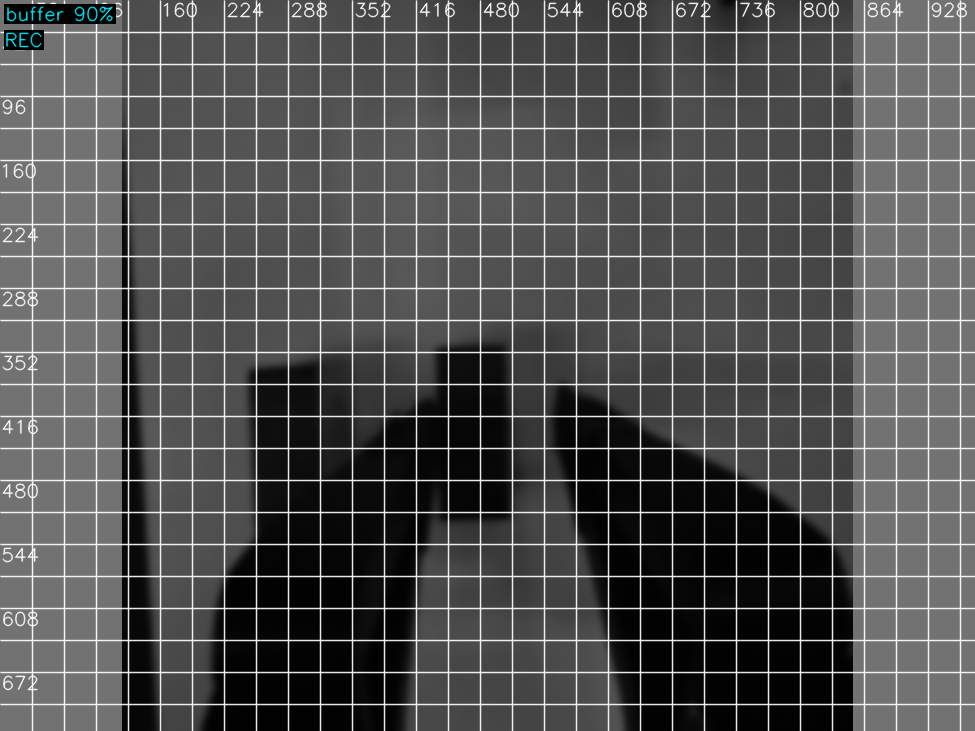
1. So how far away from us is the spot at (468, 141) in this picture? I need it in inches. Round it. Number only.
7
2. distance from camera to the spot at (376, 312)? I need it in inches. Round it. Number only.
7
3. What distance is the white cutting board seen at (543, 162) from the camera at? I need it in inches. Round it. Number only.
7
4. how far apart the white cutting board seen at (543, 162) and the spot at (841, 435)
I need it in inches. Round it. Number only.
5
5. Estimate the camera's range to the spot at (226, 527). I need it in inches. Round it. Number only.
7
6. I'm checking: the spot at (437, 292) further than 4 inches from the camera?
yes
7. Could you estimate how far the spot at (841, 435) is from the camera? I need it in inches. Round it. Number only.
7
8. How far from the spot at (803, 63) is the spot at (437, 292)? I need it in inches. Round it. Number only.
5
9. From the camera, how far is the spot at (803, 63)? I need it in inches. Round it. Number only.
7
